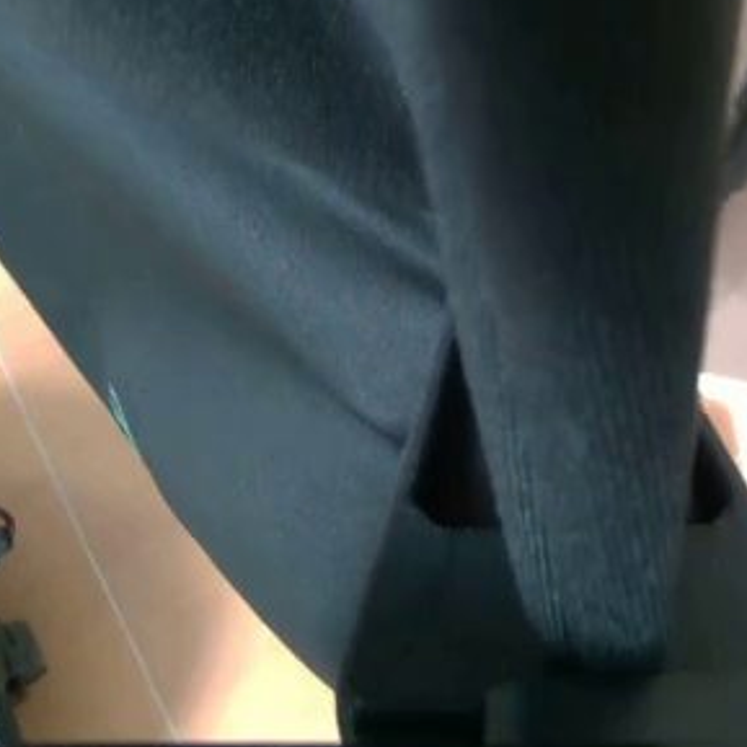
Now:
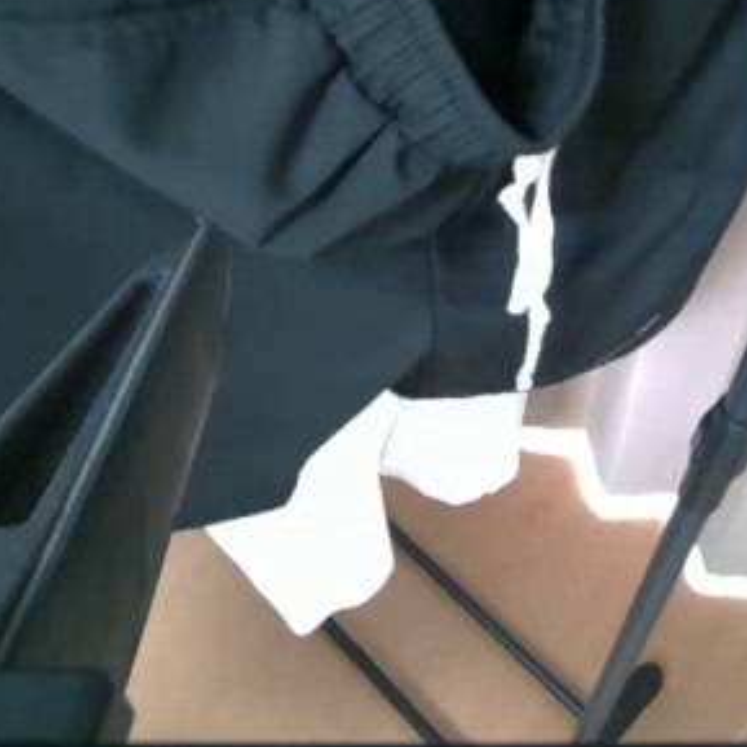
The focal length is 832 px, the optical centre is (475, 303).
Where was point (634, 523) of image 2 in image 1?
hidden
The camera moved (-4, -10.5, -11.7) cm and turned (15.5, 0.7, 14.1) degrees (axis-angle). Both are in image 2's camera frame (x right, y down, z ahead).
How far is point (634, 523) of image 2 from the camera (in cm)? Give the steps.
Match in image 1: hidden, so can't triangulate
Depth ≈ 133.6 cm
